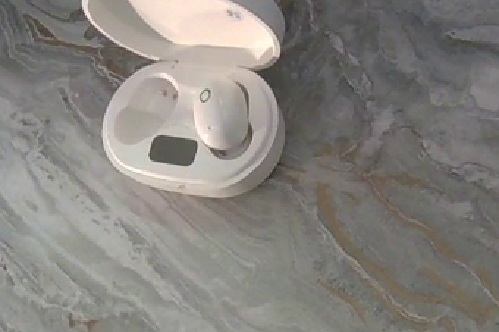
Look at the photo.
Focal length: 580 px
Do you know how wide the small white rounded plastic earbud located at (219, 107) is, in cm? Digits only.
Answer:
1.5
what is distance of the white charging case located at (200, 19) to the camera
(in cm) Digits only.
Answer:
16.1
please estimate depth for the small white rounded plastic earbud located at (219, 107)
(in cm) Digits only.
Answer:
16.3
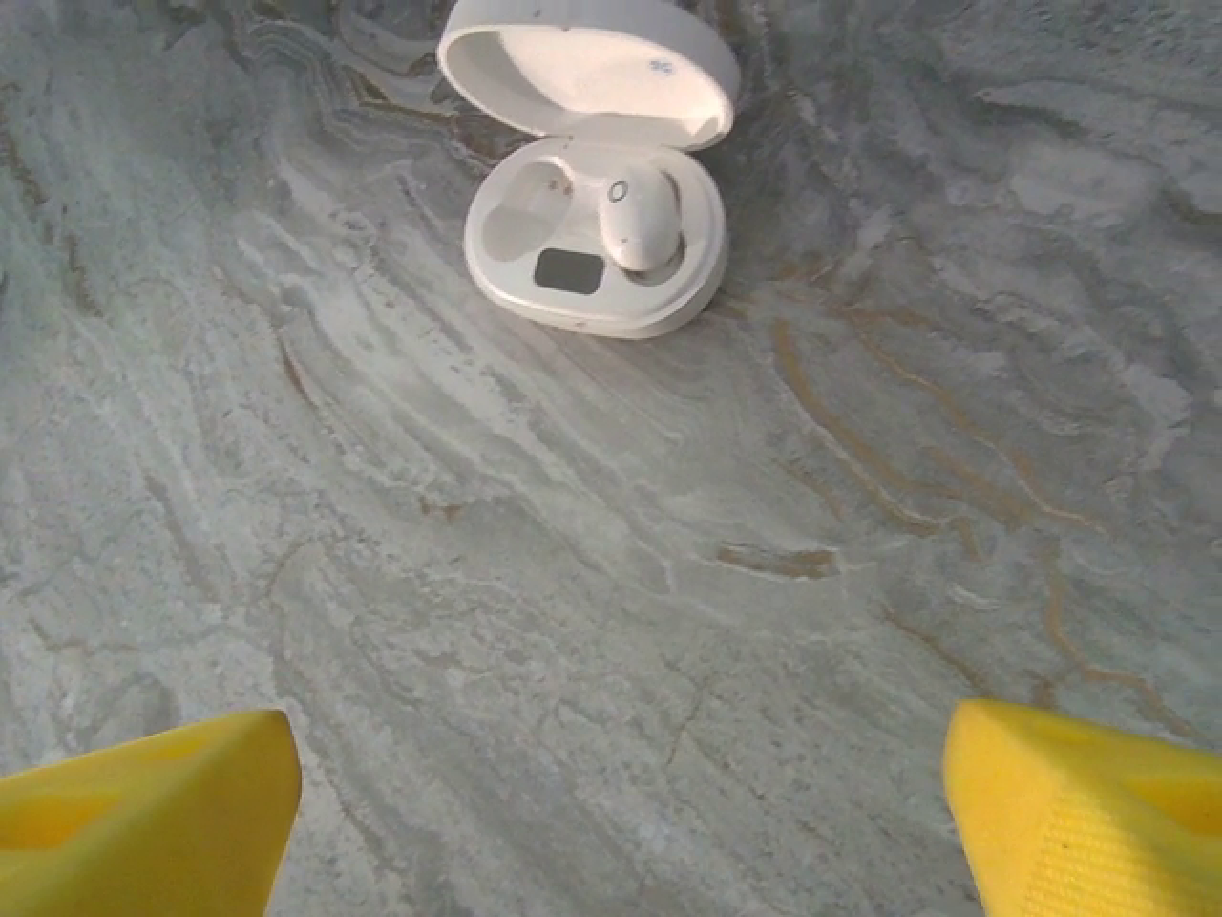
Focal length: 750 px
what is distance of the white charging case located at (621, 81) to the camera
(in cm) Digits only.
Answer:
14.4
please estimate depth for the small white rounded plastic earbud located at (638, 201)
(in cm) Digits only.
Answer:
14.5
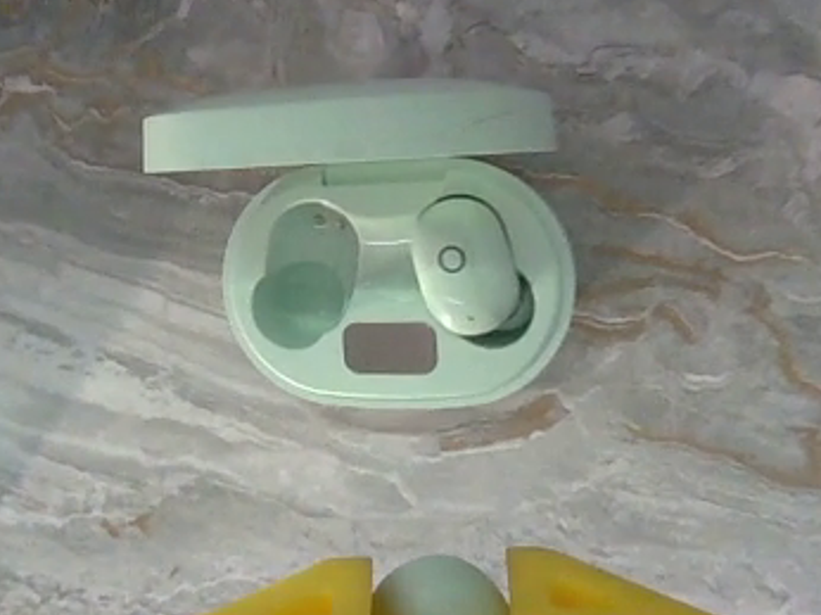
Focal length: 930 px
what is distance of the pale green charging case located at (328, 316) to the camera
(in cm) Digits only.
Answer:
15.3
please estimate depth for the earbud located at (461, 250)
(in cm) Digits only.
Answer:
14.3
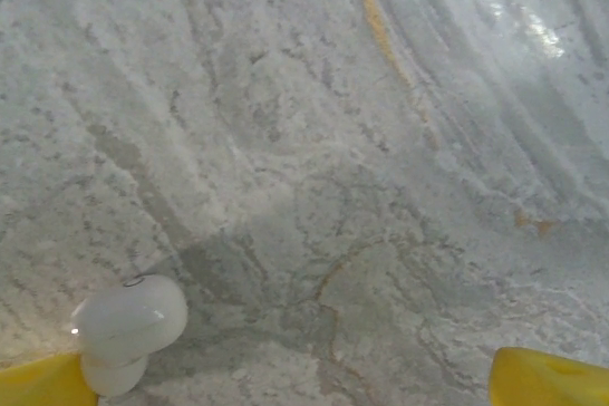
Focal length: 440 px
what is distance of the small white rounded plastic earbud located at (135, 319) to the camera
(in cm) Digits only.
Answer:
8.6
